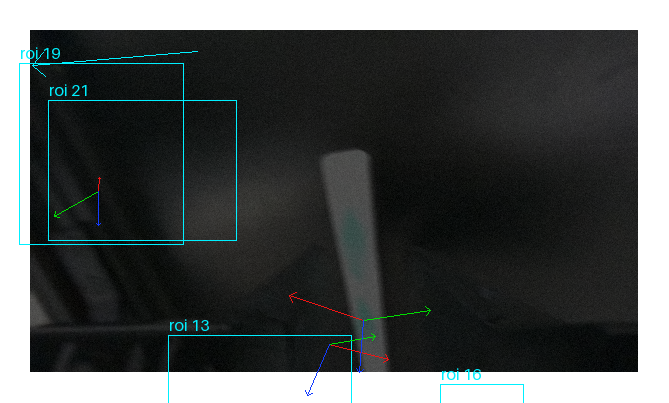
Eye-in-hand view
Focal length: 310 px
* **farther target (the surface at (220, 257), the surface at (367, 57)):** the surface at (220, 257)
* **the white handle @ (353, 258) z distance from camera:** 11 cm
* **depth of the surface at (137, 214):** 15 cm
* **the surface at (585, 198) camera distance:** 9 cm
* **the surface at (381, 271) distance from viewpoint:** 12 cm
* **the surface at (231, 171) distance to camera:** 12 cm
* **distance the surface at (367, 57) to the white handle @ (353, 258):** 7 cm
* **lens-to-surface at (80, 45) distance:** 12 cm
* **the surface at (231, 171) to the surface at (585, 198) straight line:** 12 cm
